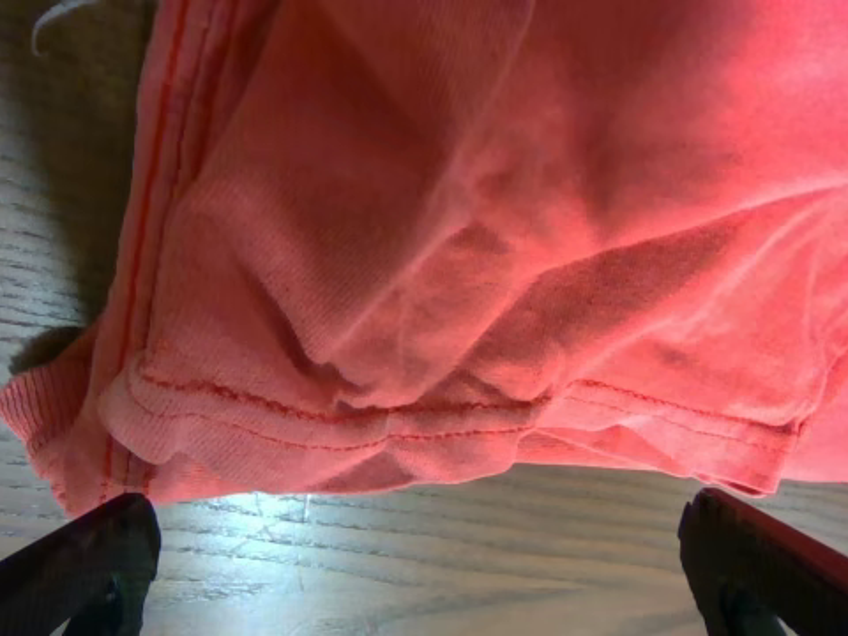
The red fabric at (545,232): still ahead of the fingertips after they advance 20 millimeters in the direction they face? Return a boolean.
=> True
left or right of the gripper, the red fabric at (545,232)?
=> Right
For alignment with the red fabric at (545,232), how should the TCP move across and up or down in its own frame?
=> Right: 27 millimeters / up: 35 millimeters
